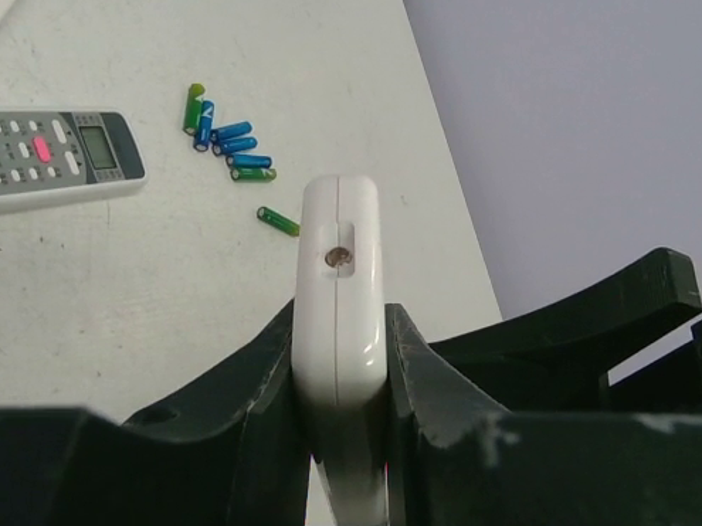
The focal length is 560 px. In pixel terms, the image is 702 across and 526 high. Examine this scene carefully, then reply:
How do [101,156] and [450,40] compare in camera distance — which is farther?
[450,40]

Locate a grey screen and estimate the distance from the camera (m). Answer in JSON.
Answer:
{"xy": [97, 148], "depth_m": 0.330}

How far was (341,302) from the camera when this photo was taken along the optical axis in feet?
0.325

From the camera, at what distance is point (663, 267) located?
0.158 meters

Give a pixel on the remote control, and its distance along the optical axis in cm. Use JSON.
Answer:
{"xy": [339, 220], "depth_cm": 10.8}

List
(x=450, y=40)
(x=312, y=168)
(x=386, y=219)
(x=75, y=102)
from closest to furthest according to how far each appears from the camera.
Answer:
(x=75, y=102) < (x=312, y=168) < (x=386, y=219) < (x=450, y=40)

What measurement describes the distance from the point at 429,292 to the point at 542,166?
28.1cm

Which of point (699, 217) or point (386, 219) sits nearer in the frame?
point (386, 219)

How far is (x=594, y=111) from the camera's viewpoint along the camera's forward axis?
2.383 ft

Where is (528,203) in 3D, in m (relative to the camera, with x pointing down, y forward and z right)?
(-0.085, 0.784, 0.252)

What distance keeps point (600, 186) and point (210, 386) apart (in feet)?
2.431

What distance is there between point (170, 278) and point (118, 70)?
149 mm

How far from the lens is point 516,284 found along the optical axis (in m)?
0.799

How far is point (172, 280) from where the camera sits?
36.6 cm

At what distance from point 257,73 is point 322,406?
1.505ft

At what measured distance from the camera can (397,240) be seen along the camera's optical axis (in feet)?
2.016

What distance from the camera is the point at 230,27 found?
0.489 m

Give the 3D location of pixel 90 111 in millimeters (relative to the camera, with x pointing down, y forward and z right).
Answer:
(-91, 334, -156)

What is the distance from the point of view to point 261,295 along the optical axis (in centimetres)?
42.6
